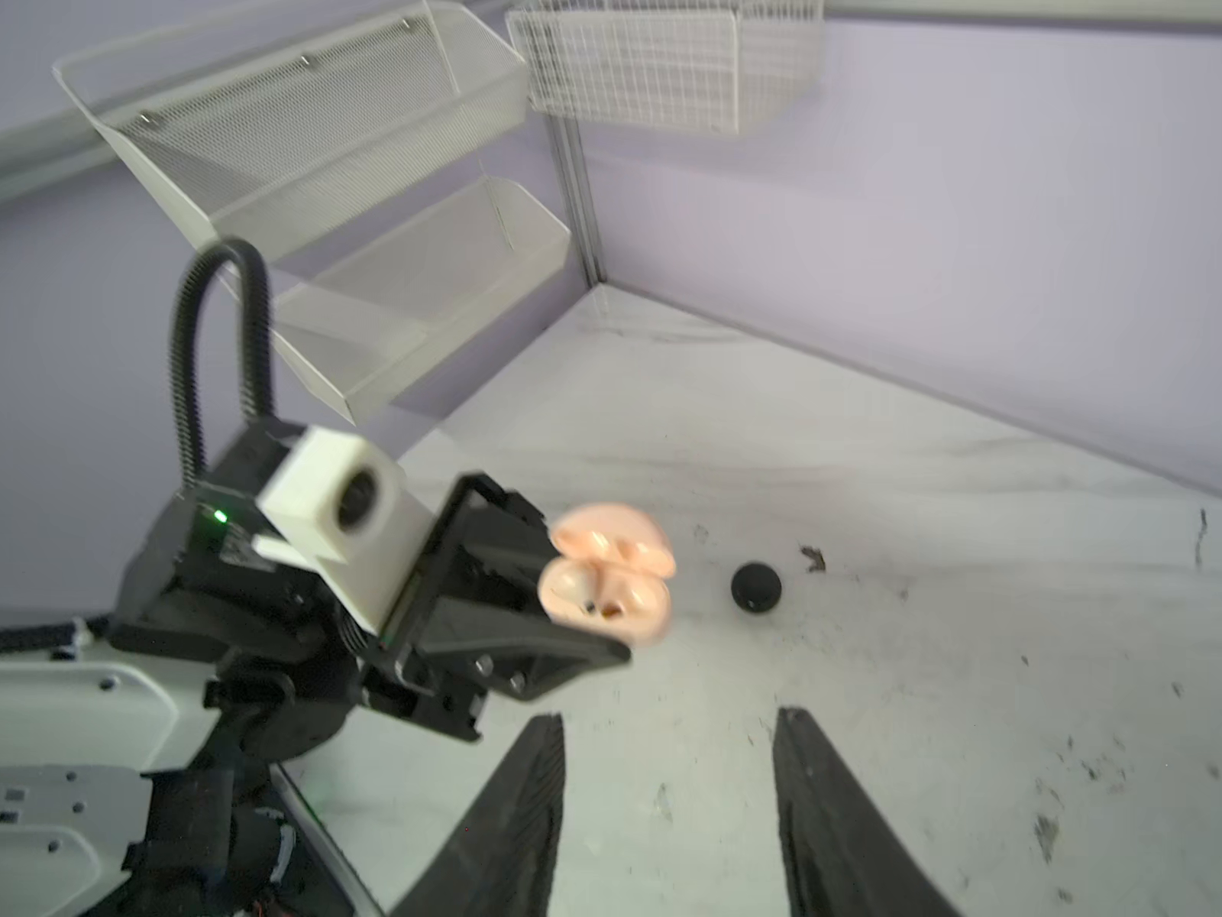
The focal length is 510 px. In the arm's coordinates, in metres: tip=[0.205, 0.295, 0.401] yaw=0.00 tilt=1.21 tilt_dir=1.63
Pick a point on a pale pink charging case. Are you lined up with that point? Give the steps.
Pale pink charging case: pixel (604, 590)
Spot straight below the gripper: (737, 903)
Error right in the image: about -0.032 m
Error up in the image: about 0.063 m
Image right, in the arm's axes = (cos(yaw), sin(yaw)) = (cos(0.00), sin(0.00)) = (1.000, 0.000)
Image up, in the arm's axes = (-sin(yaw), cos(yaw)) = (0.000, 1.000)
Move = error right * image right + error up * image up = -0.032 * (1.000, 0.000) + 0.063 * (0.000, 1.000) = (-0.032, 0.063) m
New position = tip + move = (0.205, 0.295) + (-0.032, 0.063) = (0.173, 0.358) m
Length of the move = sqrt((-0.032)^2 + 0.063^2) = 0.071 m
Lined up (within 0.02 m)? 0.071 >= 0.02, so no
